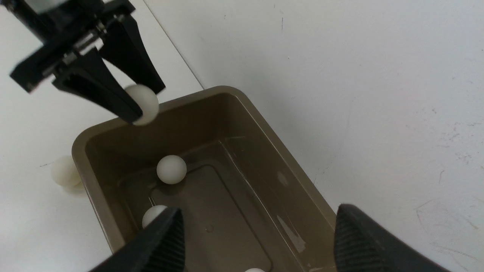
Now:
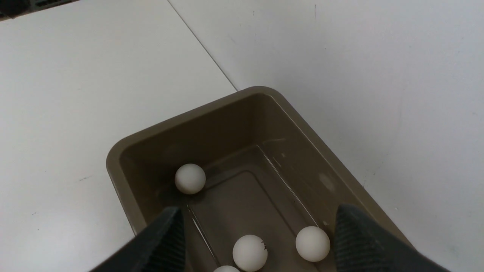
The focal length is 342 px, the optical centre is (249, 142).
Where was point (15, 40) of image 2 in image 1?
out of view
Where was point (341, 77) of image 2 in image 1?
[301, 85]
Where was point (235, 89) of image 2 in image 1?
[201, 86]
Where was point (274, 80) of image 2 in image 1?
[240, 82]
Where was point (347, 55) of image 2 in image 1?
[308, 66]
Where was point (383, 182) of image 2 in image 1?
[332, 181]
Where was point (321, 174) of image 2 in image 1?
[278, 172]
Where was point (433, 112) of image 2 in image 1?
[376, 123]
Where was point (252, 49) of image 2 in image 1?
[221, 50]
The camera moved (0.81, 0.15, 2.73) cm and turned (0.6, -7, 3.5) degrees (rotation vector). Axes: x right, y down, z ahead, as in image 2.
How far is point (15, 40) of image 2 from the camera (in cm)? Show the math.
Match in image 1: out of view, so can't triangulate
Estimated depth ≈ 61.2 cm
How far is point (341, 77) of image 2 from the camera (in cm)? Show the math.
Match in image 1: (301, 85)
Lens distortion: small
Corrected for the turn = (301, 85) rotated by (-0.6, 7, -3.5) degrees = (341, 83)
Disparity in y = 83 - 77 = 6 px, too small to triangulate
Estimated depth ≈ 33.4 cm
